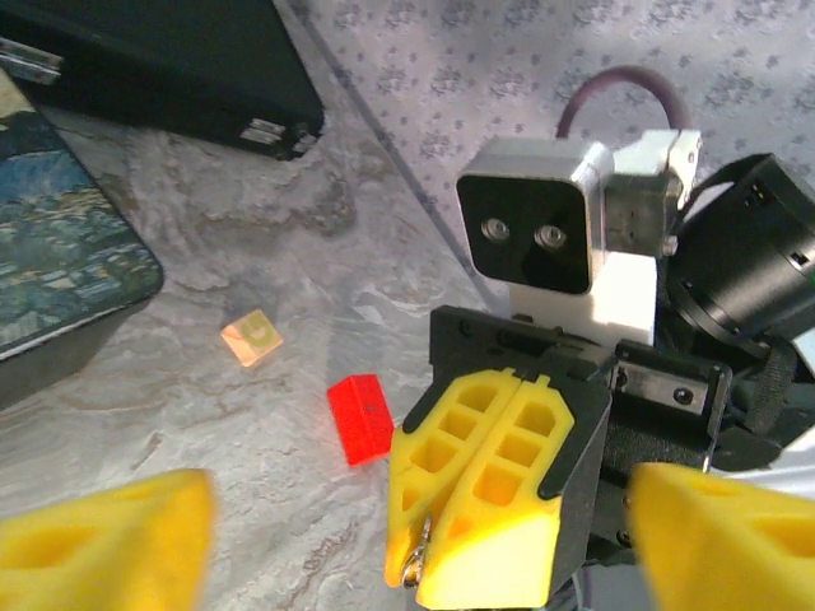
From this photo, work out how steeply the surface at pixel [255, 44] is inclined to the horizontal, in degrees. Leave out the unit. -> 1
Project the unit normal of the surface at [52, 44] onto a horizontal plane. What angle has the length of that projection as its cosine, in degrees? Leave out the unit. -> 2
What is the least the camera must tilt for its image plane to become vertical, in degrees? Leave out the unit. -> 31
